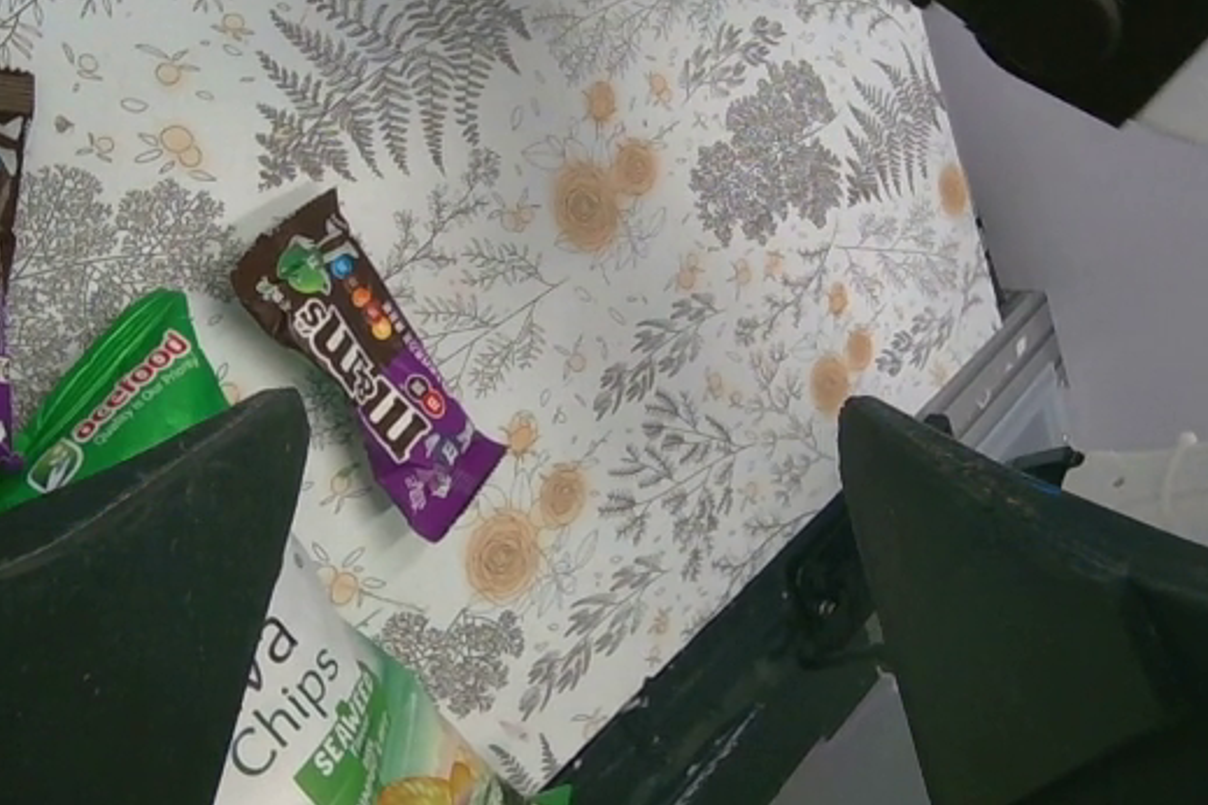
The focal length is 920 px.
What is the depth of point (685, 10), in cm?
51.1
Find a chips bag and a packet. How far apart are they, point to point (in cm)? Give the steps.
Chips bag: at (345, 759), depth ≈ 27.4 cm
Packet: at (308, 282), depth ≈ 34.2 cm
Difference across the image ≈ 14.9 cm
Depth difference = 34.2 - 27.4 = 6.8 cm
Total distance = √(difference across the image² + depth difference²) = √(14.9² + 6.8²) = 16.4 cm
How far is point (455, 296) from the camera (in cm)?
40.5
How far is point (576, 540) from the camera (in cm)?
44.2
